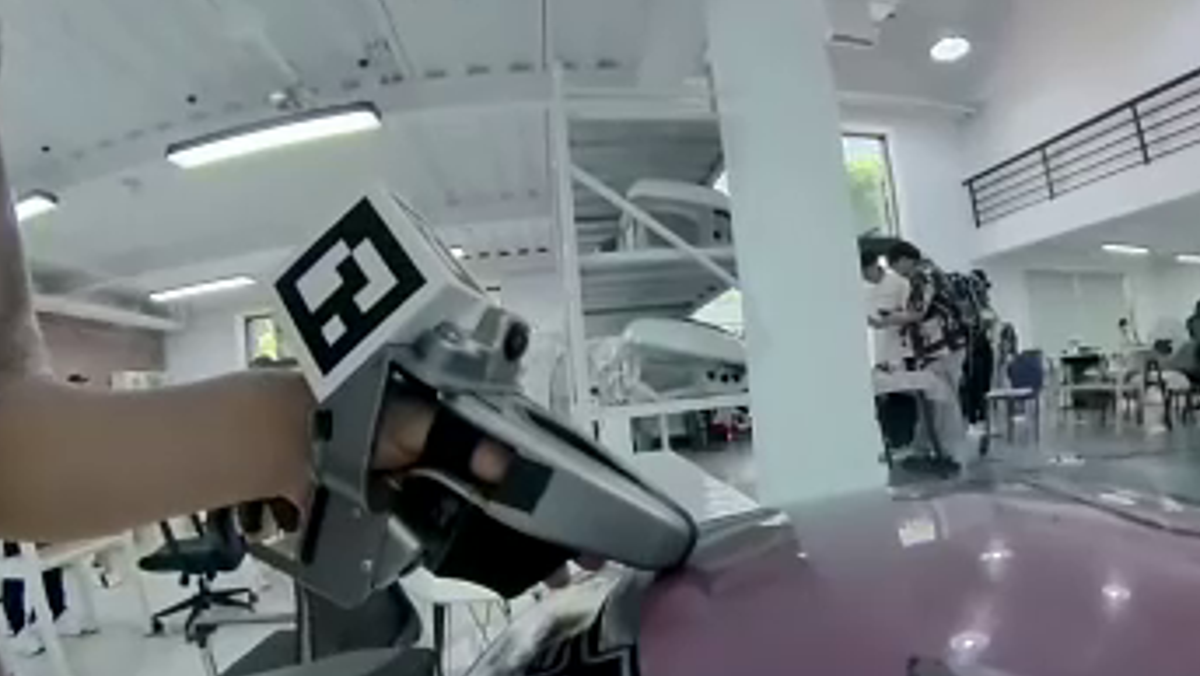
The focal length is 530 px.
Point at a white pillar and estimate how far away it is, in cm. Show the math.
Pixel: (774, 85)
Endpoints: (731, 183), (846, 169)
Span in pixels = sqrt((846 - 731)^2 + (183 - 169)^2) = 116 px
Physical span: about 29.6 cm
Distance = focal length * physical span / span in pixels = 530 * 29.6 / 116 = 135.2 cm
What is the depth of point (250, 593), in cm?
269.3
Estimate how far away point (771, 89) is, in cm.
123.4
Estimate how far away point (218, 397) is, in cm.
16.3
